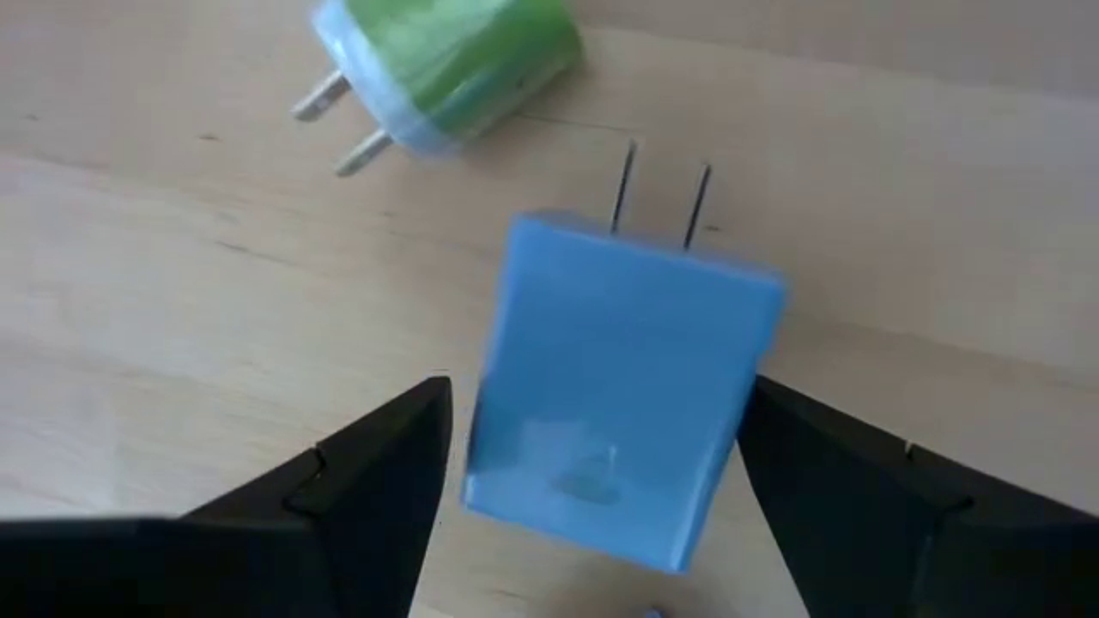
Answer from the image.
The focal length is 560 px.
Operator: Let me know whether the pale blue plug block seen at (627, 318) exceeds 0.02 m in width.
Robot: yep
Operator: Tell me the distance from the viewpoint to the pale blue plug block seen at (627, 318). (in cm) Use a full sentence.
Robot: From the lens, the pale blue plug block seen at (627, 318) is about 8.5 cm away.
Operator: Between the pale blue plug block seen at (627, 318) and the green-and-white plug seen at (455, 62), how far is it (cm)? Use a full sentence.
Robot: The 3D distance between the green-and-white plug seen at (455, 62) and the pale blue plug block seen at (627, 318) comes to 4.8 cm.
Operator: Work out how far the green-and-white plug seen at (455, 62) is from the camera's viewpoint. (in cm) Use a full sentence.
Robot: The green-and-white plug seen at (455, 62) appears at a camera distance of 8.6 cm.
